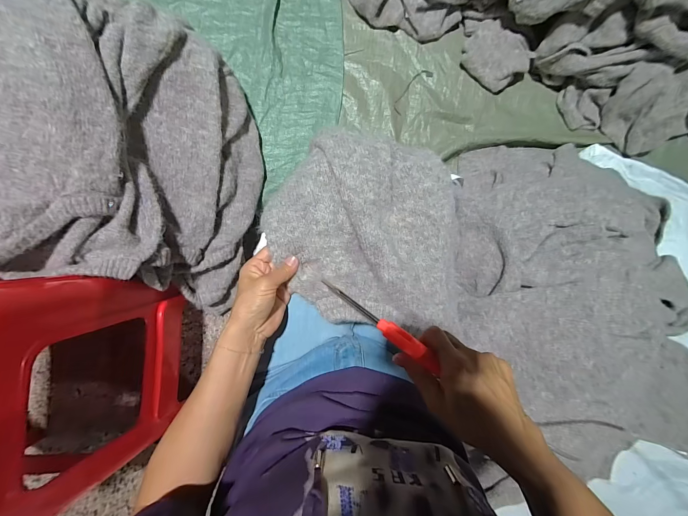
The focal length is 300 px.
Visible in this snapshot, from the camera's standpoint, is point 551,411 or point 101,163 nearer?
point 101,163

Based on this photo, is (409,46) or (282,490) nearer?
(282,490)

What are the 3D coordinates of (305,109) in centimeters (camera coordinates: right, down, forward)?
(-10.4, -40.6, 81.6)

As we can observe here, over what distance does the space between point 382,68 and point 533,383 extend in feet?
2.86

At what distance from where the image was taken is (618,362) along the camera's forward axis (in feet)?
1.92

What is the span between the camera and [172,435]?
0.32 m

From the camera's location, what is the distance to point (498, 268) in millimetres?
622

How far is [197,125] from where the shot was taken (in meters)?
0.63

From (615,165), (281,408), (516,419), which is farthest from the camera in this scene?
(615,165)

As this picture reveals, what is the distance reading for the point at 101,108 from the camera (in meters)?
0.49

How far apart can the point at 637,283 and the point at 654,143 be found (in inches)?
21.54

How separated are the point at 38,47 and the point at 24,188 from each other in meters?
0.21

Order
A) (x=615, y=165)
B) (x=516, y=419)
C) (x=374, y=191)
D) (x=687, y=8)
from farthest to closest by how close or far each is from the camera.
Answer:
(x=615, y=165) → (x=687, y=8) → (x=374, y=191) → (x=516, y=419)

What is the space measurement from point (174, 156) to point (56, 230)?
9.45 inches

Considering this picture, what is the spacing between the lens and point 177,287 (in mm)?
648

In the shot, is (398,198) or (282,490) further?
(398,198)

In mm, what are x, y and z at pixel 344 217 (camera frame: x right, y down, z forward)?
(1, -55, 401)

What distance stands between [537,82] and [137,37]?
3.381ft

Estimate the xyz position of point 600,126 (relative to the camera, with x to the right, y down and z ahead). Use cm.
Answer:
(76.2, -39.2, 88.3)

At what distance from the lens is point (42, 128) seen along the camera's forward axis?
1.466 feet

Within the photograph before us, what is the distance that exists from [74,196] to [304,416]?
49.4 cm

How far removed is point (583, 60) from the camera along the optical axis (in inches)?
31.41

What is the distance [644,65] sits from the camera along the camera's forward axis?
0.77m
